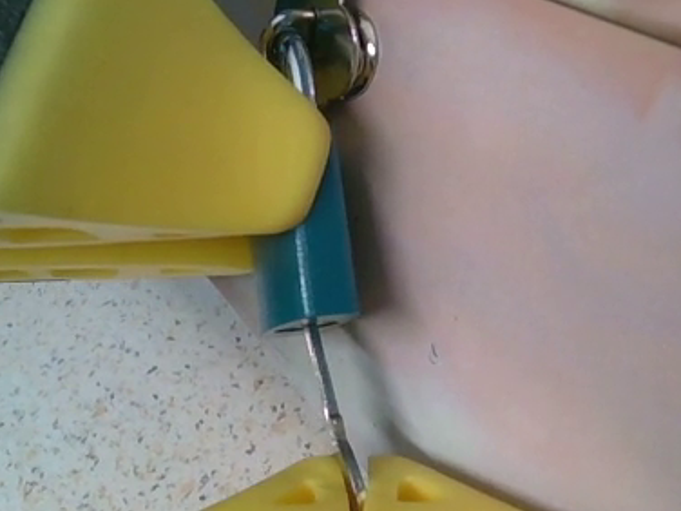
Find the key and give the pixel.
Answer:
[334, 408]

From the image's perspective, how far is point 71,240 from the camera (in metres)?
0.07

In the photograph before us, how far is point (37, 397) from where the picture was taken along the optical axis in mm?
284

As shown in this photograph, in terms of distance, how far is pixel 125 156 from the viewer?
70mm

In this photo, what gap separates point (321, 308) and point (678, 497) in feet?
0.14

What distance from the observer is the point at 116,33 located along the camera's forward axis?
2.66 inches

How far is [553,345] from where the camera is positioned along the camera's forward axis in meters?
0.07

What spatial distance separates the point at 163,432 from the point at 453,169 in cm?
20.3

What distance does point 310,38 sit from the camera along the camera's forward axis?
0.09 m

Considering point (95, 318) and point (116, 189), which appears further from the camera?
point (95, 318)

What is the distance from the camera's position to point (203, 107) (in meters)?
0.07

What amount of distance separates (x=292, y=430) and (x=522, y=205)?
0.18m

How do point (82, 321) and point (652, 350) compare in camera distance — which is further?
point (82, 321)

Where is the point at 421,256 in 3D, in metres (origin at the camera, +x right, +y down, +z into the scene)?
(0.010, 0.000, 0.086)

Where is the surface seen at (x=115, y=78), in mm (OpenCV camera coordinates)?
(-22, -17, 68)

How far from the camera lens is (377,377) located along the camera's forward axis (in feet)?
0.31

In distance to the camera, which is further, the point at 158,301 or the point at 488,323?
the point at 158,301

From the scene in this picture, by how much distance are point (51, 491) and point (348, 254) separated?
8.41 inches

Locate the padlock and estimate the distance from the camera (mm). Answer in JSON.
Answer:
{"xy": [308, 252], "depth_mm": 85}
